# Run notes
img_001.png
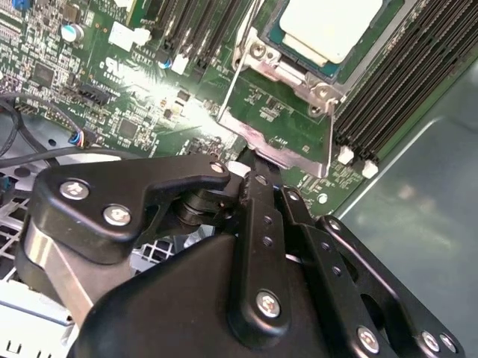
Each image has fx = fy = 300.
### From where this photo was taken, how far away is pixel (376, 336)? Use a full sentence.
Seen from the camera, pixel (376, 336) lies at a depth of 6.8 cm.

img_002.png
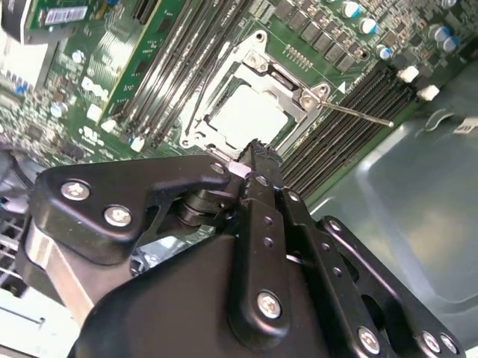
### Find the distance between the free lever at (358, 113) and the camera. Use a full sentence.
The range from the camera to the free lever at (358, 113) is 20.9 cm.

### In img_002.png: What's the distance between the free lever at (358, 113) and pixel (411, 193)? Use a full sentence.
The distance of the free lever at (358, 113) from pixel (411, 193) is about 6.6 cm.

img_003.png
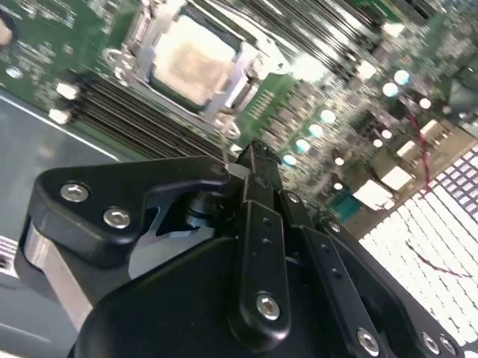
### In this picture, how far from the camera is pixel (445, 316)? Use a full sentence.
The camera depth at pixel (445, 316) is 14.3 cm.

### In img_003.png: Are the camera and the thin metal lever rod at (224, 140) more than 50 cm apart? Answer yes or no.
no

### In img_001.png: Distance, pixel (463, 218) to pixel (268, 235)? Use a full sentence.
The distance of pixel (463, 218) from pixel (268, 235) is about 18.3 cm.

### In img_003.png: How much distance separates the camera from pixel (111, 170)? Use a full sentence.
Pixel (111, 170) has a depth from the camera of 8.4 cm.

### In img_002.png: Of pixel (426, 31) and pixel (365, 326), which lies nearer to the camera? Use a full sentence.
In the depth comparison of pixel (426, 31) and pixel (365, 326), the closer one is pixel (365, 326).

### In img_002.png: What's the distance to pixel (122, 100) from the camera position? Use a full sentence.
Pixel (122, 100) has a depth from the camera of 19.7 cm.

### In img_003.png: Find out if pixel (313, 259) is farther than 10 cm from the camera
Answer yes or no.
no

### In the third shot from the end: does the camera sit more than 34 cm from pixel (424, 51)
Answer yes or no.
no

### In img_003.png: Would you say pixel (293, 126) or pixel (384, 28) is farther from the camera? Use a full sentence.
From the camera's viewpoint, the farther of pixel (293, 126) and pixel (384, 28) is pixel (293, 126).

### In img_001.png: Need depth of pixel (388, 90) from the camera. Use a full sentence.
Pixel (388, 90) sits 18.0 cm from the camera.

